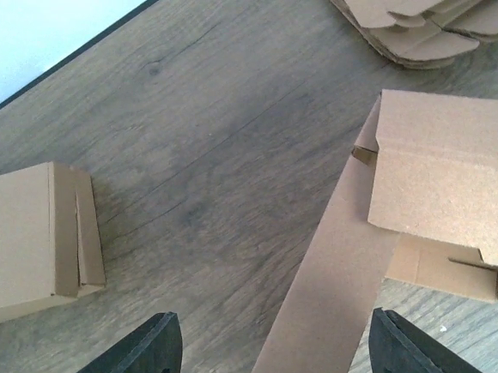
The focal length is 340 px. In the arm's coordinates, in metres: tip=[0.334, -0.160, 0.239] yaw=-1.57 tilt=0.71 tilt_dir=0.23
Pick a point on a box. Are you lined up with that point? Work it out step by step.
Box: at (48, 243)
Where the gripper would land, going straight down: (286, 325)
Offset right in the image ≈ -0.246 m
Offset up in the image ≈ 0.058 m
Image right, in the arm's axes = (cos(yaw), sin(yaw)) = (cos(-1.57), sin(-1.57)) = (0.001, -1.000)
Image up, in the arm's axes = (-sin(yaw), cos(yaw)) = (1.000, 0.001)
Move = offset right * image right + offset up * image up = -0.246 * (0.001, -1.000) + 0.058 * (1.000, 0.001) = (0.058, 0.246) m
Target = tip + move = (0.334, -0.160) + (0.058, 0.246) = (0.392, 0.086) m
Length of the move = sqrt(0.058^2 + 0.246^2) = 0.253 m
Lined up (within 0.02 m)? 0.253 >= 0.02, so no
